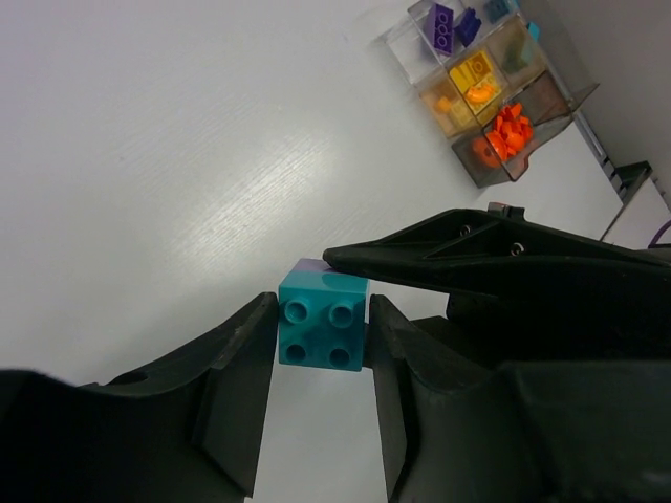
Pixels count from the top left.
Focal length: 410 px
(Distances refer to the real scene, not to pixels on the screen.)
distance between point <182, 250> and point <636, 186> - 29.6 inches.
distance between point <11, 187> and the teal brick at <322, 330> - 13.9 inches.
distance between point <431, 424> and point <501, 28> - 24.6 inches.
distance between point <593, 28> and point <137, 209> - 27.9 inches.
